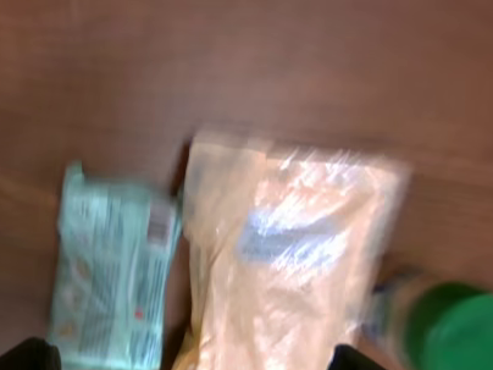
jaw tips to the teal packet @ (x=120, y=224) forward along the tool axis ... 14.5 cm.
the teal packet @ (x=120, y=224) lateral side vs the fingertips ... Left.
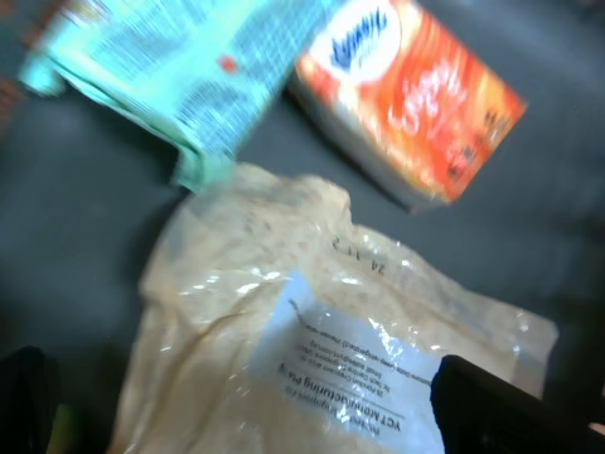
jaw tips to the teal packet @ (x=183, y=62) forward along the tool axis ... 7.3 cm.
the teal packet @ (x=183, y=62) lateral side vs the fingertips ... Left.
